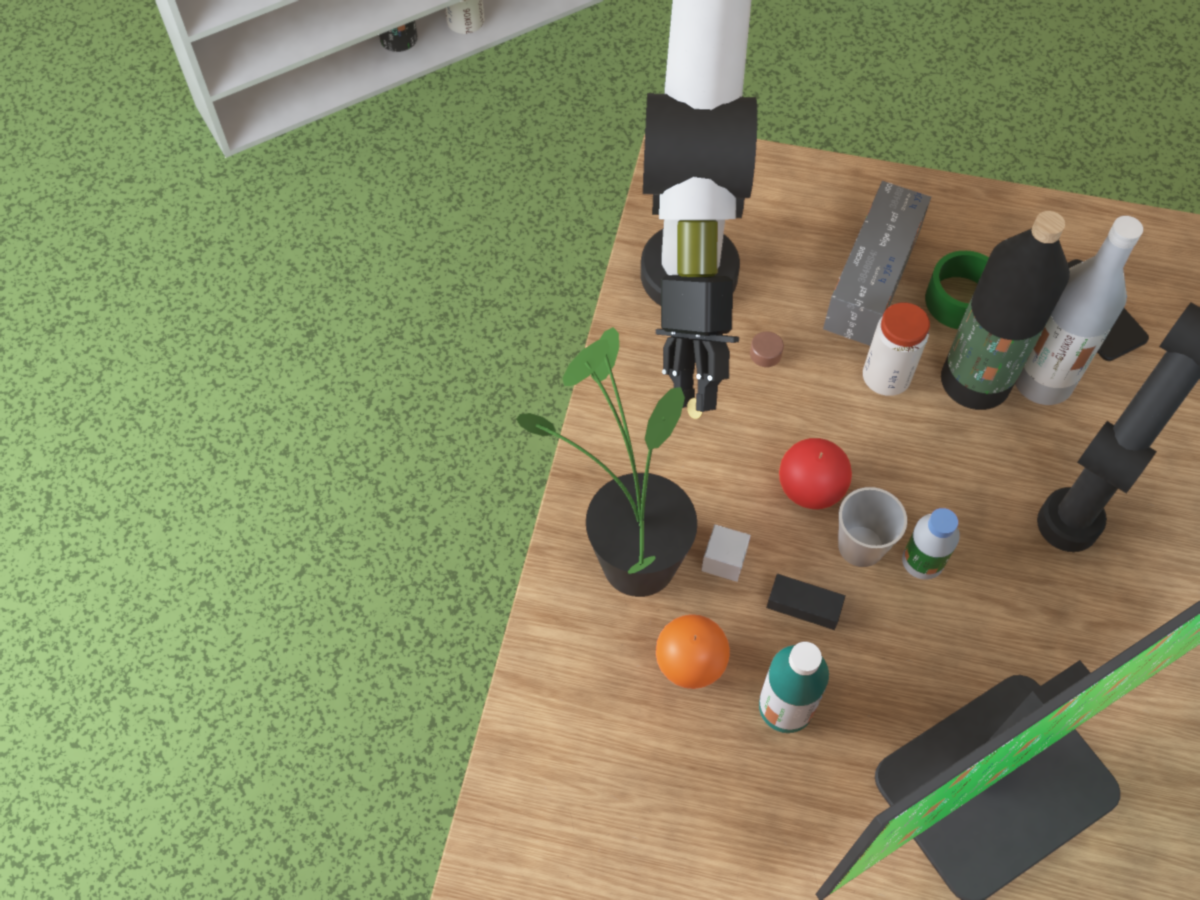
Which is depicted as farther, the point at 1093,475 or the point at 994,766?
the point at 1093,475

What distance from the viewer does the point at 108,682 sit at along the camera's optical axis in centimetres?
215.7

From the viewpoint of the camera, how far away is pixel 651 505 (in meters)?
1.428

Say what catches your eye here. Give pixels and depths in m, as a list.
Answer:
- bottle (1007, 315): 1.442 m

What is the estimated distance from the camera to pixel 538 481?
7.664ft

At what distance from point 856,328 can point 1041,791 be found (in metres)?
0.594

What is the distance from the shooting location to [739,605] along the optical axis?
1488mm

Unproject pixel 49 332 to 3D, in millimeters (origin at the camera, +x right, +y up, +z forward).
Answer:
(-1053, 225, 2493)

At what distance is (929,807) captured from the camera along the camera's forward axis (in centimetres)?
106.5

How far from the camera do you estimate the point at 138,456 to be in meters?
2.363

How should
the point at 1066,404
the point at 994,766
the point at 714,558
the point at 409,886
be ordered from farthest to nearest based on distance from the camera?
the point at 409,886
the point at 1066,404
the point at 714,558
the point at 994,766

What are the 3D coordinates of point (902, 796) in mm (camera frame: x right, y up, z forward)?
(319, -365, 1373)

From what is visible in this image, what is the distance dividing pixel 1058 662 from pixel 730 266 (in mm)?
625

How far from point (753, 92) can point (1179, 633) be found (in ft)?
6.364

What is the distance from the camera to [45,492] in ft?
7.637

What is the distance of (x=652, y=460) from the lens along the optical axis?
1579 mm

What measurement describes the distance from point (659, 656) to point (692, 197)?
1.612 ft

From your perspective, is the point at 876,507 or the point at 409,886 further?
the point at 409,886
